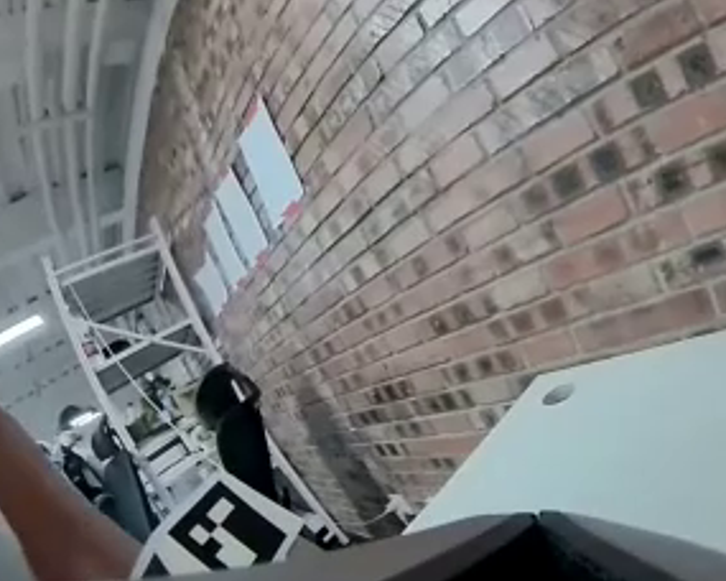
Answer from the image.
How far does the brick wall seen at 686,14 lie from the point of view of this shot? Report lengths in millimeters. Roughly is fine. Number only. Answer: 293
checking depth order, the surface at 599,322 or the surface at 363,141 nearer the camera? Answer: surface at 599,322
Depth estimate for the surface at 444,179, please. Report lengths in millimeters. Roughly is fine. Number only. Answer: 669
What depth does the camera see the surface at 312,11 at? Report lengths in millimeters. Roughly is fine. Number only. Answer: 806
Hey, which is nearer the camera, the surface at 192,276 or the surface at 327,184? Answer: surface at 327,184
